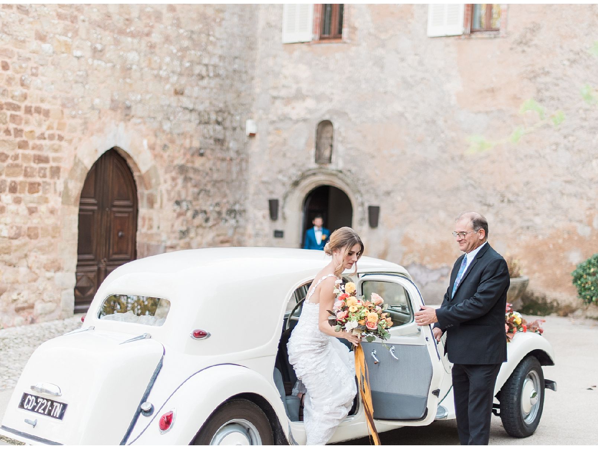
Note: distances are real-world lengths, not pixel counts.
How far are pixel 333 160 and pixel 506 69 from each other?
346cm

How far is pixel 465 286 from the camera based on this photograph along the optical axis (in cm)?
434

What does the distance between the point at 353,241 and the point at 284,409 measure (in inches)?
41.0

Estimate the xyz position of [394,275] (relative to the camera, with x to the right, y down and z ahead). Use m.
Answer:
(0.65, 0.34, 4.85)

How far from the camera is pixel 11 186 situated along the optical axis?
31.6 ft

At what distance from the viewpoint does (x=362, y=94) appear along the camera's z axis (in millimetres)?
13141

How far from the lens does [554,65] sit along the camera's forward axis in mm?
11846

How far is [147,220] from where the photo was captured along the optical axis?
11.8 metres

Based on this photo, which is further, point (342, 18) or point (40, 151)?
point (342, 18)

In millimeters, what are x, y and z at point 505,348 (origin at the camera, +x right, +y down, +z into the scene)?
(1243, 746, 4301)

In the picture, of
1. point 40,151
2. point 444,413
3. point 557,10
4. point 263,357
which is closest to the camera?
point 263,357

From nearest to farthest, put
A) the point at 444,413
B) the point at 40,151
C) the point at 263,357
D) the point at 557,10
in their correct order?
the point at 263,357
the point at 444,413
the point at 40,151
the point at 557,10

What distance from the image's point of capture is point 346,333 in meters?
4.13

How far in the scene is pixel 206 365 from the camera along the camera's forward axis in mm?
3765

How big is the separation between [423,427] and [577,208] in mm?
7234

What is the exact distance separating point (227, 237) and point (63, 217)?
378 cm

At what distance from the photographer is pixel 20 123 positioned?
9.73 m

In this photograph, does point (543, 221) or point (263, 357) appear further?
point (543, 221)

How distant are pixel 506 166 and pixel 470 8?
9.42 ft

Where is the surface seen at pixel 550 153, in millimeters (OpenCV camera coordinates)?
(4165, -1180, 11838)

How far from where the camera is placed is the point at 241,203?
45.3 ft

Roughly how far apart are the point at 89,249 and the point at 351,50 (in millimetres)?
5953

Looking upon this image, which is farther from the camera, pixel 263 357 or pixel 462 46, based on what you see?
pixel 462 46
